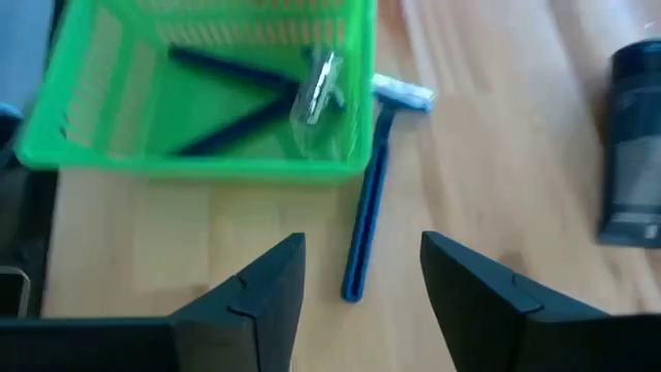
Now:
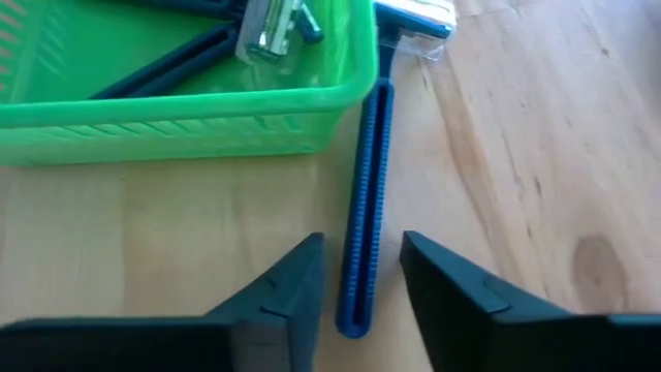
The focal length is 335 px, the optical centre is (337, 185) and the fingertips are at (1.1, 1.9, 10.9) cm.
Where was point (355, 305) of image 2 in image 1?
[353, 281]
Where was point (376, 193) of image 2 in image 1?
[373, 213]
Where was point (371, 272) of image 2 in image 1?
[365, 260]
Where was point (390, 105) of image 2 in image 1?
[387, 158]
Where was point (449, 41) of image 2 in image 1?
[432, 113]
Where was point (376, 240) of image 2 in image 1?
[370, 241]
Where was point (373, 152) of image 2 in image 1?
[372, 187]
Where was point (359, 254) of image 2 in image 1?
[359, 249]
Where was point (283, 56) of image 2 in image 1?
[318, 123]
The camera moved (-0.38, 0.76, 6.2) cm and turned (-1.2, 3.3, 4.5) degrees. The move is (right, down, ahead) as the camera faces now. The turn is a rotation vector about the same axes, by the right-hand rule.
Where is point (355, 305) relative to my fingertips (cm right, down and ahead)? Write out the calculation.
Same point in image 1: (353, 281)
Lens distortion: small
With the camera's turn undone = (353, 281) rotated by (1.2, -3.3, -4.5) degrees = (341, 273)
Disparity in y = 273 - 305 = -32 px
Pixels from centre = 273 - 185 = 88 px
Depth = (focal length * move down - pixels from centre * move ahead) / disparity = (335 * 0.76 - 88 * 6.2) / (-32) = (254.6 - 545.6) / (-32) = -291 / (-32) = 9.1 cm
Right of the camera = (x - centre x) * depth / focal length = (355 - 337) * 9.1 / 335 = 0.5 cm
Down from the camera = (y - centre y) * depth / focal length = (305 - 185) * 9.1 / 335 = 3.3 cm
Offset = (right, down, depth) - fingertips = (0.5, 3.3, 9.1) - (1.1, 1.9, 10.9) = (-0.6, 1.4, -1.8) cm
Between the fingers? yes
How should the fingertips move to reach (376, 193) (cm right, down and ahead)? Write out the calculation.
Same point in image 1: (373, 213)
Lens distortion: small
With the camera's turn undone = (373, 213) rotated by (1.2, -3.3, -4.5) degrees = (355, 204)
Disparity in x = 355 - 376 = -21 px
Pixels from centre = 355 - 337 = 18 px
Depth = (focal length * move right - pixels from centre * move ahead) / disparity = (335 * (-0.38) - 18 * 6.2) / (-21) = (-127.3 - 111.6) / (-21) = -238.9 / (-21) = 11.4 cm
Right of the camera = (x - centre x) * depth / focal length = (376 - 337) * 11.4 / 335 = 1.3 cm
Down from the camera = (y - centre y) * depth / focal length = (193 - 185) * 11.4 / 335 = 0.3 cm
Offset = (right, down, depth) - fingertips = (1.3, 0.3, 11.4) - (1.1, 1.9, 10.9) = (0.2, -1.6, 0.5) cm
Between the fingers? maybe
